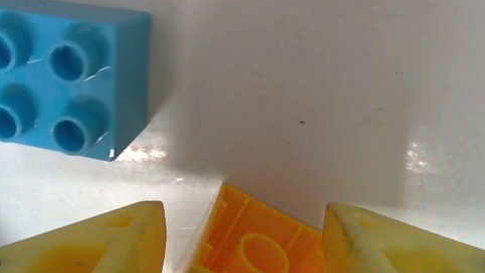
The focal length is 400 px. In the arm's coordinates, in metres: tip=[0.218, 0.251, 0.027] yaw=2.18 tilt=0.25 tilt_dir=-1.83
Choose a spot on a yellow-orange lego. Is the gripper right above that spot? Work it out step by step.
Yellow-orange lego: at (257, 272)
Where the gripper would land: (245, 221)
Gap right in the picture ≈ 0.004 m
Gap up in the picture ≈ -0.001 m
Picture right, in the arm's axes = (cos(yaw), sin(yaw)) = (cos(2.18), sin(2.18)) = (-0.572, 0.820)
Picture up, in the arm's axes = (-sin(yaw), cos(yaw)) = (-0.820, -0.572)
Move = gap right * picture right + gap up * picture up = 0.004 * (-0.572, 0.820) + (-0.001) * (-0.820, -0.572) = (-0.001, 0.004) m
New position = tip + move = (0.218, 0.251) + (-0.001, 0.004) = (0.217, 0.255) m
Length of the move = sqrt((-0.001)^2 + 0.004^2) = 0.004 m
Lined up (within 0.02 m)? 0.004 < 0.02, so yes
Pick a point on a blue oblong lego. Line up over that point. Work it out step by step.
Blue oblong lego: at (25, 75)
Where the gripper would land: (245, 221)
Gap right in the picture ≈ -0.049 m
Gap up in the picture ≈ 0.035 m
Picture right, in the arm's axes = (cos(yaw), sin(yaw)) = (cos(2.18), sin(2.18)) = (-0.572, 0.820)
Picture up, in the arm's axes = (-sin(yaw), cos(yaw)) = (-0.820, -0.572)
Move = gap right * picture right + gap up * picture up = -0.049 * (-0.572, 0.820) + 0.035 * (-0.820, -0.572) = (-0.001, -0.060) m
New position = tip + move = (0.218, 0.251) + (-0.001, -0.060) = (0.217, 0.191) m
Length of the move = sqrt((-0.001)^2 + (-0.060)^2) = 0.060 m
Lined up before moving (within 0.02 m)? 0.060 >= 0.02, so no
